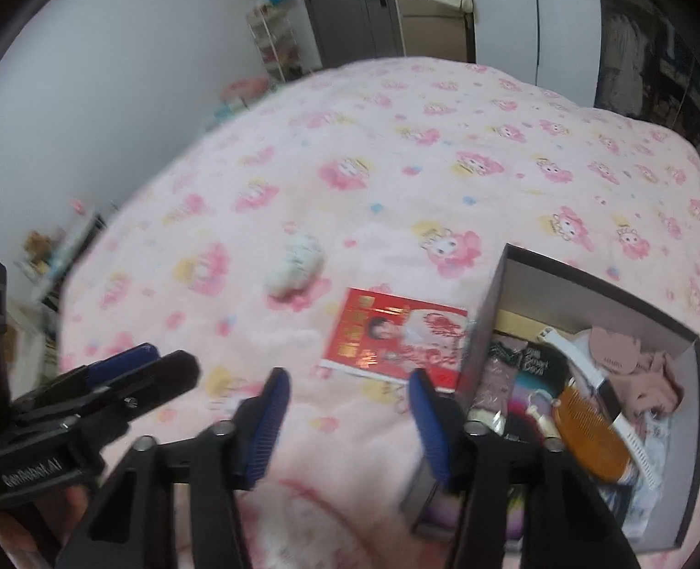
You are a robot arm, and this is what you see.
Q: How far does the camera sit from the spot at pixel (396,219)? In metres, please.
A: 0.373
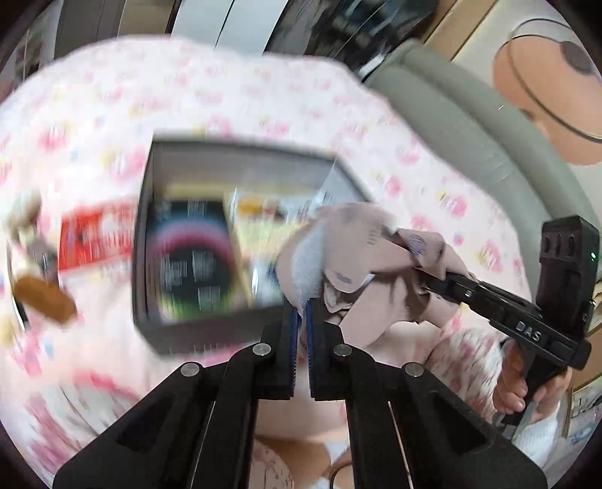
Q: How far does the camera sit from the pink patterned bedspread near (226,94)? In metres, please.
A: 0.514
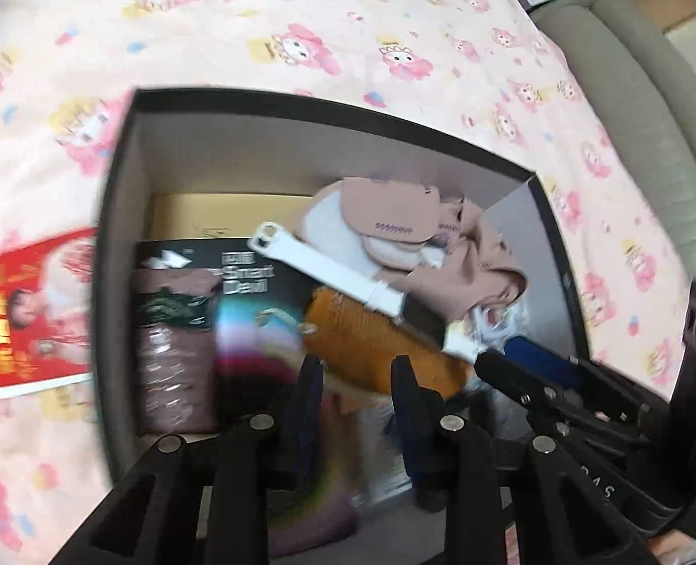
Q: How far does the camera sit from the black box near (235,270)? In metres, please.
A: 0.166
